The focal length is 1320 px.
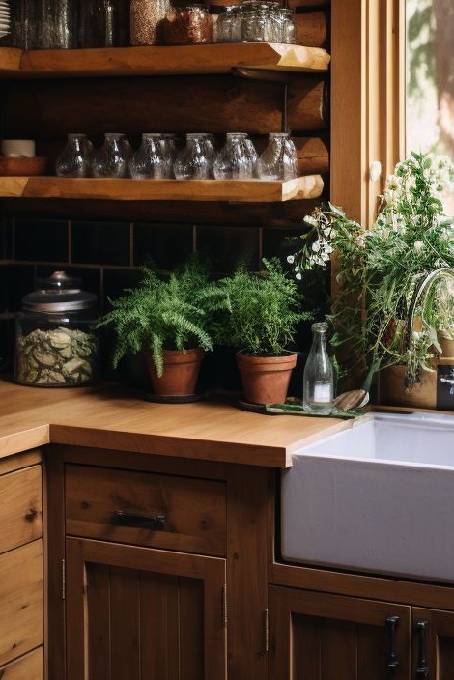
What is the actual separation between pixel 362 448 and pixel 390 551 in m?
0.47

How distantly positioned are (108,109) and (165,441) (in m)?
1.18

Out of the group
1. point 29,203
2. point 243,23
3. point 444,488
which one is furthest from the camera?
point 29,203

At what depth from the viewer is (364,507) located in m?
2.83

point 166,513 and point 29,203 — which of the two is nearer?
point 166,513

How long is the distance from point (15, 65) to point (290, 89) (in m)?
0.74

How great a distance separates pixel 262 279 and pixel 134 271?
50cm

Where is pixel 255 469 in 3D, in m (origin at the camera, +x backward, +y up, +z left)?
(-2.94, -0.28, -0.06)

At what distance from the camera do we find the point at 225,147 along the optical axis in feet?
11.0

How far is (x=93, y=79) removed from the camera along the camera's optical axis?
12.4 feet

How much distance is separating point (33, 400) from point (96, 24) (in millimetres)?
1016

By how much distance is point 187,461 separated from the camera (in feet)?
9.92

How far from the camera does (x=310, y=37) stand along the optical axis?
3.43 meters

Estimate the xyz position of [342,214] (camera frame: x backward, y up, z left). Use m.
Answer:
(-3.35, 0.32, -0.29)

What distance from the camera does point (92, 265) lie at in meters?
3.87

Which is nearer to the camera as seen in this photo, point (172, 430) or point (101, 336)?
point (172, 430)

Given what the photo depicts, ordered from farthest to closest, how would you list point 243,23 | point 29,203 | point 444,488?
point 29,203 > point 243,23 > point 444,488

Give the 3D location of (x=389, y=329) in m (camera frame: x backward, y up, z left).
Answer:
(-3.38, 0.03, -0.42)

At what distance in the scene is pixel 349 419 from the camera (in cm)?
322

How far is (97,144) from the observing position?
12.5 feet

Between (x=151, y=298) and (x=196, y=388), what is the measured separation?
0.29 meters

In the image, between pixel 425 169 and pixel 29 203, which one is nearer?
pixel 425 169

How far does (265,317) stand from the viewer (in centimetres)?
329
